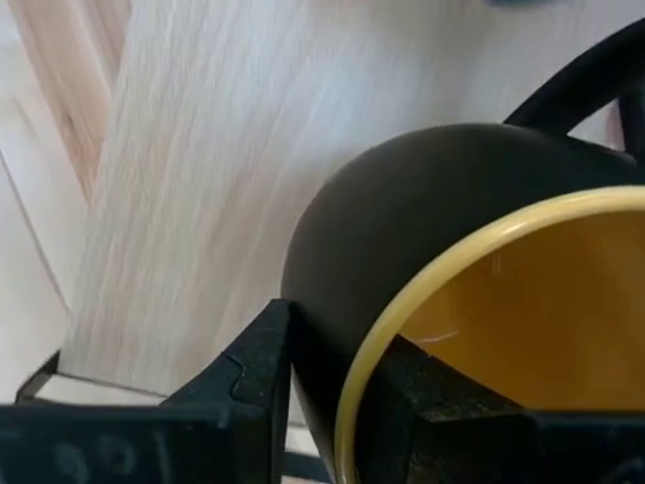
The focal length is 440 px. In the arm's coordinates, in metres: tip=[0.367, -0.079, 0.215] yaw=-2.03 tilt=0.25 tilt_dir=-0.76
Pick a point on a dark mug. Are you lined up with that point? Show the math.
Dark mug: pixel (414, 230)
Going straight down, the gripper lands at: (309, 320)
Offset right in the image ≈ 0.011 m
Offset up in the image ≈ 0.025 m
Image right, in the arm's axes = (cos(yaw), sin(yaw)) = (cos(-2.03), sin(-2.03)) = (-0.443, -0.896)
Image up, in the arm's axes = (-sin(yaw), cos(yaw)) = (0.896, -0.443)
Move = offset right × image right + offset up × image up = 0.011 × (-0.443, -0.896) + 0.025 × (0.896, -0.443) = (0.018, -0.021) m
New position = tip + move = (0.367, -0.079) + (0.018, -0.021) = (0.385, -0.100) m
Distance to move = √(0.018² + (-0.021)²) = 0.028 m
Lined up (within 0.02 m)? 0.028 ≥ 0.02, so no
